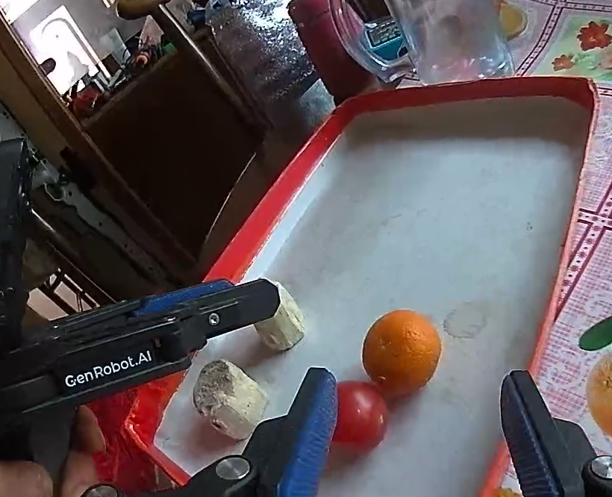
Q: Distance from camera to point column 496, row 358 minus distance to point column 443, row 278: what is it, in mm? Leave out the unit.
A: -47
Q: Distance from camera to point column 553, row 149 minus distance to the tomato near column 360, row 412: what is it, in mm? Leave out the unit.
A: 69
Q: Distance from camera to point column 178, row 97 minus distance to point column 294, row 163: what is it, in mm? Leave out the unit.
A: 777
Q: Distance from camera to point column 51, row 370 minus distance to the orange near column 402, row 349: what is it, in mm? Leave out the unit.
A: -41
